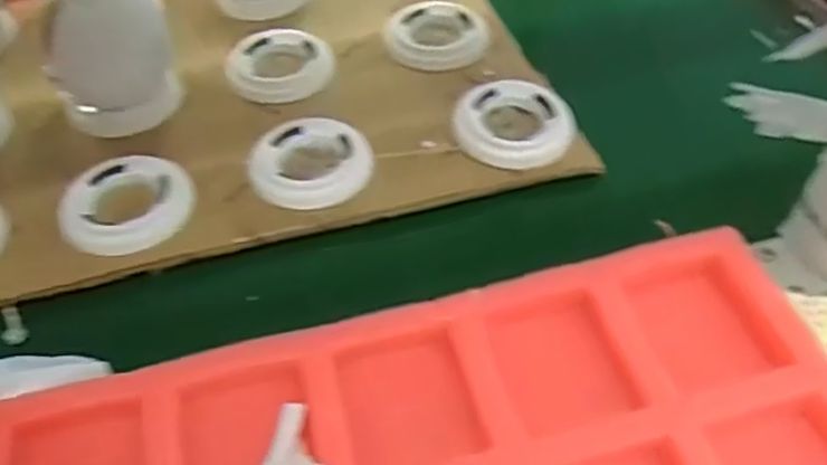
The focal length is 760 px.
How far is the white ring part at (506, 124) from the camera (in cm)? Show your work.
Edge pixels: (451, 123), (577, 123)
Actual size: about 7.7 cm
Size in pixels = 577 - 451 = 126 px
Distance from the camera = focal length * actual size / size in pixels = 760 * 7.7 / 126 = 46.4 cm
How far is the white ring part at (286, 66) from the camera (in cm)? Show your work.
Edge pixels: (224, 66), (335, 66)
Actual size: about 7.5 cm
Size in pixels = 335 - 224 = 111 px
Distance from the camera = focal length * actual size / size in pixels = 760 * 7.5 / 111 = 51.4 cm
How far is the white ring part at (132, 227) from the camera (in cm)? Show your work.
Edge pixels: (58, 204), (195, 203)
Actual size: about 7.6 cm
Size in pixels = sqrt((195 - 58)^2 + (204 - 203)^2) = 137 px
Distance from the camera = focal length * actual size / size in pixels = 760 * 7.6 / 137 = 42.2 cm
